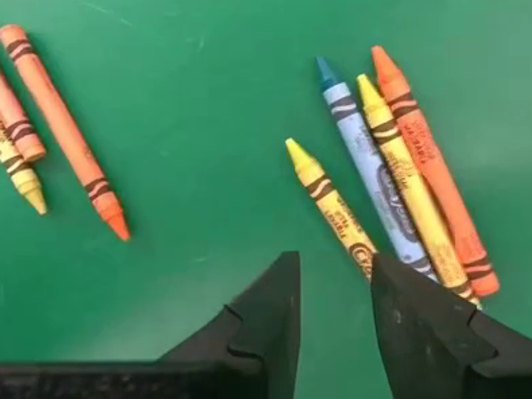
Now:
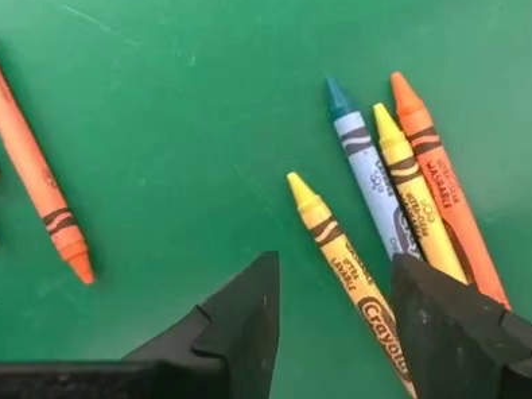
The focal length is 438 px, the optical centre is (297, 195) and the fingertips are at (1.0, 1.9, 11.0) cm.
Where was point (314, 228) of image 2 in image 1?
[310, 185]
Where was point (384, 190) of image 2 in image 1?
[368, 151]
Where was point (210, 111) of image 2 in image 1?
[218, 88]
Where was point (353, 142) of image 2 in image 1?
[340, 109]
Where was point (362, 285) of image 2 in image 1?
[352, 233]
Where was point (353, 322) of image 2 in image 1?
[347, 266]
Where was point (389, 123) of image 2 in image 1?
[371, 91]
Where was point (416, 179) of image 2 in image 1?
[396, 140]
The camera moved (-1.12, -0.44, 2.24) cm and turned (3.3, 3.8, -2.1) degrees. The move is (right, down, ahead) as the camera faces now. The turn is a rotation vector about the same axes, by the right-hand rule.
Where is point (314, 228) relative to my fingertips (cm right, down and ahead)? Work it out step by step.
In image 1: (310, 185)
Lens distortion: small
Corrected for the turn = (310, 185) rotated by (-3.3, -3.8, 2.1) degrees = (281, 210)
Shift in x = 281 - 314 = -33 px
Pixels from centre = 281 - 297 = -16 px
Depth = (focal length * move right - pixels from centre * move ahead) / shift = (438 * (-1.12) - (-16) * 2.24) / (-33) = (-490.56 - (-35.84)) / (-33) = -454.72 / (-33) = 13.8 cm
Right of the camera = (x - centre x) * depth / focal length = (314 - 297) * 13.8 / 438 = 0.5 cm
Down from the camera = (y - centre y) * depth / focal length = (228 - 195) * 13.8 / 438 = 1.0 cm
Offset = (right, down, depth) - fingertips = (0.5, 1.0, 13.8) - (1.0, 1.9, 11.0) = (-0.5, -0.9, 2.8) cm
Would the fingertips close on that exact spot? no
